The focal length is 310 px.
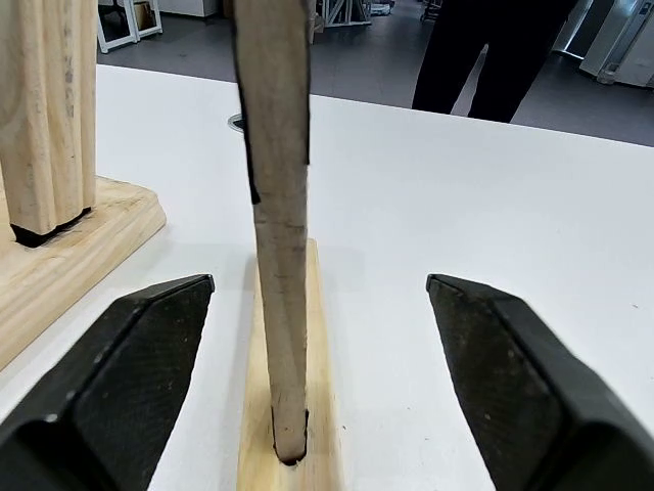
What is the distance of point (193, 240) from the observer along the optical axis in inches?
8.19

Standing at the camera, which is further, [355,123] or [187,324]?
[355,123]

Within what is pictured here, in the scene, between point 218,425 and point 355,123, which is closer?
point 218,425

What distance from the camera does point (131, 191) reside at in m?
0.196

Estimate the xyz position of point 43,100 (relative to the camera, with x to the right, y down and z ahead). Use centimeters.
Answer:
(-10.9, -6.4, 11.9)

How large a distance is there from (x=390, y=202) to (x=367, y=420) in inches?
7.40

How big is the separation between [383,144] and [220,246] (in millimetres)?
239

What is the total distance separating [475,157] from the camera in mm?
359

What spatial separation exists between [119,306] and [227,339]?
9.6 centimetres

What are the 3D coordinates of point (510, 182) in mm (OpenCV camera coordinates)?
(196, -87, 325)

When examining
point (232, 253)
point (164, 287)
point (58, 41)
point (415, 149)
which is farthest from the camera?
point (415, 149)

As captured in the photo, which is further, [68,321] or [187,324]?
[68,321]

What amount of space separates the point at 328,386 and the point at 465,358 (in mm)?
82

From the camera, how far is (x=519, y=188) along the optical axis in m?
0.318

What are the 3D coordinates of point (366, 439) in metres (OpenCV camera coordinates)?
(0.019, 0.075, 0.134)

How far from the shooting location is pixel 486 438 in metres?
0.068

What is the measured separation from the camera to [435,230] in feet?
0.820

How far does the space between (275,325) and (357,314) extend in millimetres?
111

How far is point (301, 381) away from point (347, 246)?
143 millimetres

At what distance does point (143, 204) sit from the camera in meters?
0.193

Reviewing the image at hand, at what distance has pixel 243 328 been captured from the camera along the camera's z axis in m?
0.165

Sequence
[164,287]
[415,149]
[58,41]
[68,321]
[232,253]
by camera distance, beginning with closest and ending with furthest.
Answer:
[164,287], [58,41], [68,321], [232,253], [415,149]

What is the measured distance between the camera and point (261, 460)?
118 millimetres
